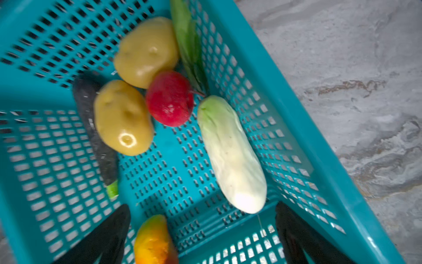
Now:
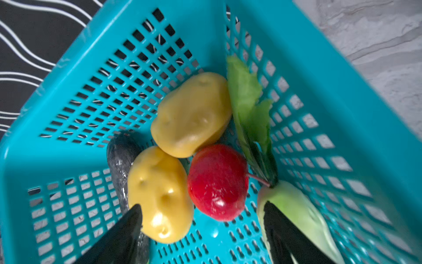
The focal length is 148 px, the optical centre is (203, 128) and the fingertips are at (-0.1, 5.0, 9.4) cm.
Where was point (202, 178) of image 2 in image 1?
[157, 95]
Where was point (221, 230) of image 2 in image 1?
[176, 147]
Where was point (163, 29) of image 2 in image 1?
out of view
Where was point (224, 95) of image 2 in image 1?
[173, 34]
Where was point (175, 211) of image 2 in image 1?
[137, 125]
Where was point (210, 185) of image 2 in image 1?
[163, 99]
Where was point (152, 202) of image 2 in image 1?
[117, 117]
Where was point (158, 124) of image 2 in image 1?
[121, 56]
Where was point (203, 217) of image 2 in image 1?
[161, 140]
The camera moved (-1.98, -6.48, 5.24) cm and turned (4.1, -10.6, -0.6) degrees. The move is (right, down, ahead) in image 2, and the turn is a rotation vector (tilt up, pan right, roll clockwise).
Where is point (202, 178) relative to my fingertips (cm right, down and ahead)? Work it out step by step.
In image 1: (157, 95)
Lens distortion: small, but non-square pixels can throw off triangulation
Depth by eye ≈ 11.8 cm
Right of the camera ≈ -0.1 cm
Down from the camera ≈ 3.8 cm
From the fingertips = (right, down, depth) − fingertips = (-0.1, 3.8, 11.8) − (-0.1, 5.0, 9.4) = (0.0, -1.2, 2.4) cm
If I closed now, would that point be between the fingertips? no
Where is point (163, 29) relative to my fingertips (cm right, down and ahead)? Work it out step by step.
In image 1: out of view, so can't triangulate
Depth by eye ≈ 11.7 cm
Right of the camera ≈ -3.2 cm
Down from the camera ≈ -7.3 cm
From the fingertips = (right, down, depth) − fingertips = (-3.2, -7.3, 11.7) − (-0.1, 5.0, 9.4) = (-3.1, -12.3, 2.3) cm
If I closed now, would that point be between the fingertips? no
